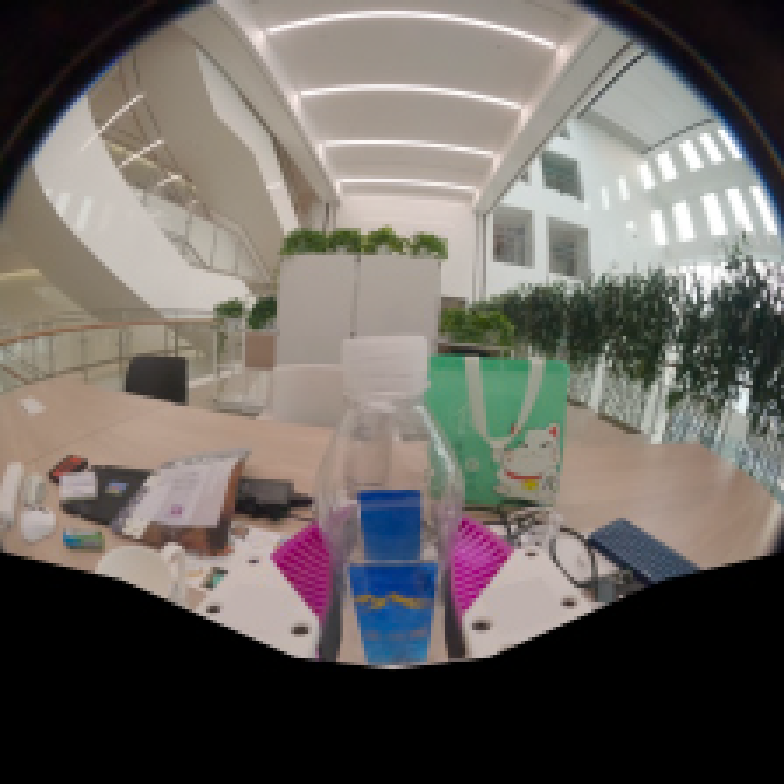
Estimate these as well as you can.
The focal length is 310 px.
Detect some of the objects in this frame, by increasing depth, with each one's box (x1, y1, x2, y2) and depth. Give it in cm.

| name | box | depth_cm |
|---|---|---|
| black power adapter | [234, 480, 312, 522] | 40.8 |
| green gift bag | [427, 357, 570, 508] | 46.2 |
| white chair | [259, 364, 346, 427] | 94.1 |
| black chair | [126, 357, 189, 406] | 124.6 |
| green potted plant | [280, 228, 326, 256] | 259.3 |
| green potted plant | [326, 228, 364, 256] | 266.8 |
| green potted plant | [410, 231, 448, 259] | 267.0 |
| green potted plant | [360, 228, 406, 256] | 267.3 |
| green potted plant | [441, 308, 514, 346] | 278.6 |
| green potted plant | [214, 298, 245, 360] | 283.7 |
| green potted plant | [245, 298, 276, 329] | 288.4 |

